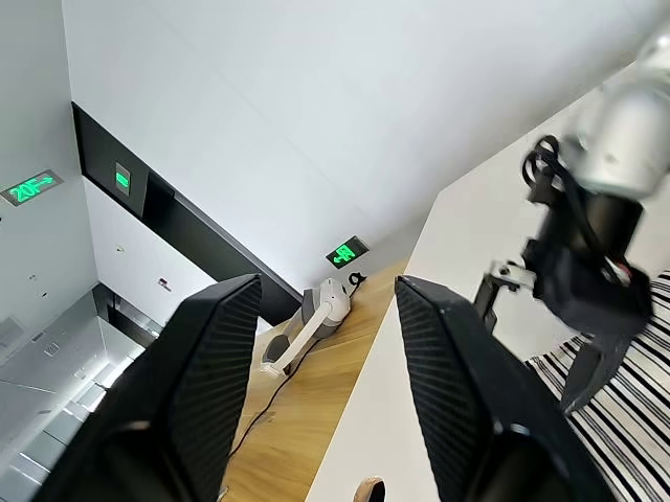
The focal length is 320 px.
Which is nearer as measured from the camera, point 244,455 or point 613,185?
point 613,185

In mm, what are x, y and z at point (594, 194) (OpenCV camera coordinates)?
(155, -45, 190)

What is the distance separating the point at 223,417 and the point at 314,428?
0.525m

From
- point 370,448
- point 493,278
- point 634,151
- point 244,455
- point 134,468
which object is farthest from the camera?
point 244,455

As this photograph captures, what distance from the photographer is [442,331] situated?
6.7cm

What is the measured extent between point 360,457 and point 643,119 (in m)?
0.417

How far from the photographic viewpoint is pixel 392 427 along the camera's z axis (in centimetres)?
39.2

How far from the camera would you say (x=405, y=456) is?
34.6 centimetres

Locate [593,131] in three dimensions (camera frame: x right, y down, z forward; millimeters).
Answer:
(155, -83, 191)

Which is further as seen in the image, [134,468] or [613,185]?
[613,185]

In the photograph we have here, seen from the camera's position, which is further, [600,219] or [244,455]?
[244,455]

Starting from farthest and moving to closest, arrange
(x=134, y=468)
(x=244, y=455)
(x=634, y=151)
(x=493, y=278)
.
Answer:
(x=244, y=455) → (x=493, y=278) → (x=634, y=151) → (x=134, y=468)

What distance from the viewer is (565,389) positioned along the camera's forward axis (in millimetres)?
229

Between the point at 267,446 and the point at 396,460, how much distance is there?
0.372m

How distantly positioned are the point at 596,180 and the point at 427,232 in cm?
58.5

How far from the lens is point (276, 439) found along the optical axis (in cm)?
62.0

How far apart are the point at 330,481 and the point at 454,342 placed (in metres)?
0.433

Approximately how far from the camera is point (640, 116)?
0.174 metres

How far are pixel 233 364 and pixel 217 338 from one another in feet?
0.038

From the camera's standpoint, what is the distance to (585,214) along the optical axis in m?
0.191

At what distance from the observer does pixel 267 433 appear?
0.672 m

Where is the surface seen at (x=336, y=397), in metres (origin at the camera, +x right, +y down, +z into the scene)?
(0.001, 0.227, 0.553)

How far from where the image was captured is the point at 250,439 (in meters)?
0.719
